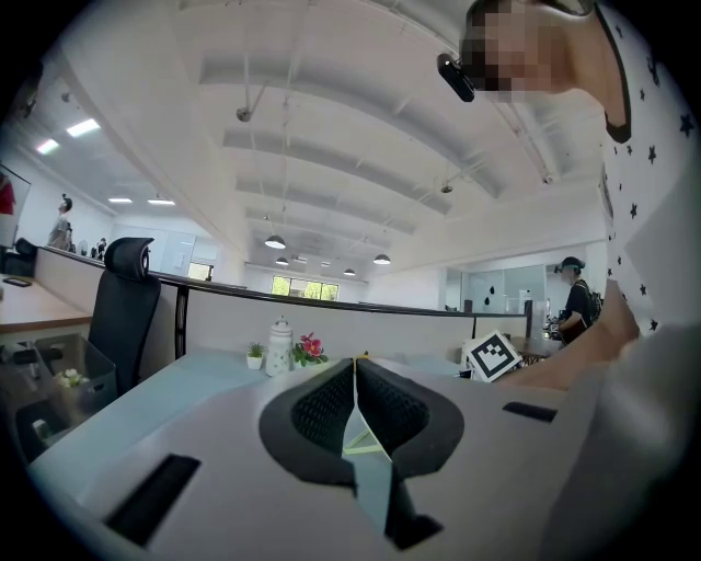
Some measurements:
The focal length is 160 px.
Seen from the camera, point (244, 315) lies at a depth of 59.5 cm.
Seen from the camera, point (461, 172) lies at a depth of 228.2 cm.
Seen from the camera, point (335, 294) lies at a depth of 630.0 cm.
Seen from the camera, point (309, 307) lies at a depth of 69.4 cm.
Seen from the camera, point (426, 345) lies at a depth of 90.4 cm.
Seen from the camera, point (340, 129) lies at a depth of 215.9 cm.
